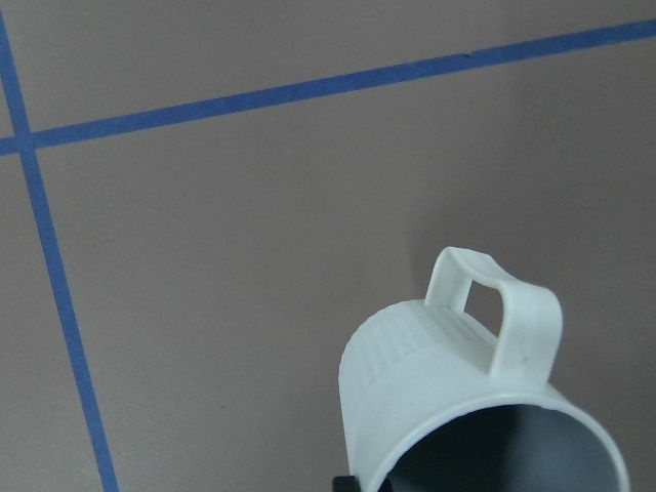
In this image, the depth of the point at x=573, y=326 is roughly 29.5 centimeters.
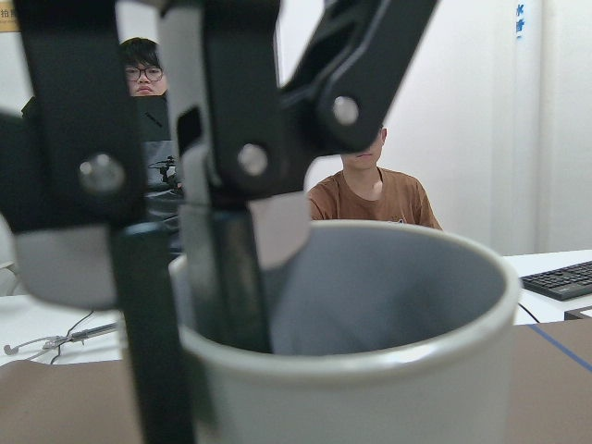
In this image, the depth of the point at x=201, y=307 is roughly 10.0 centimeters.
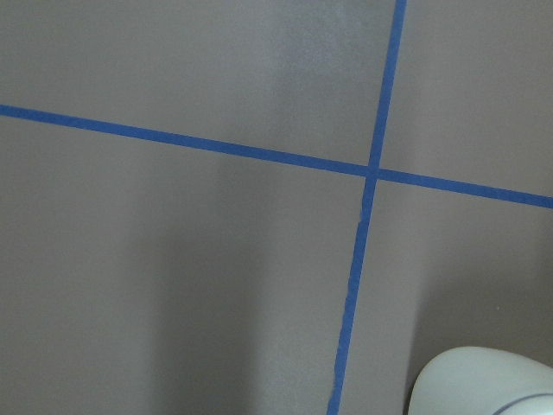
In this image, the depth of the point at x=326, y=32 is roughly 37.1 centimeters.
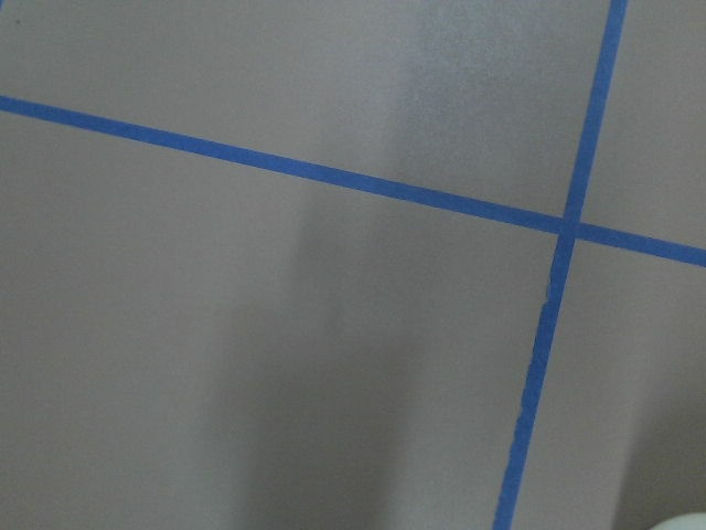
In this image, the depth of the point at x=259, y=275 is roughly 31.5 centimeters.
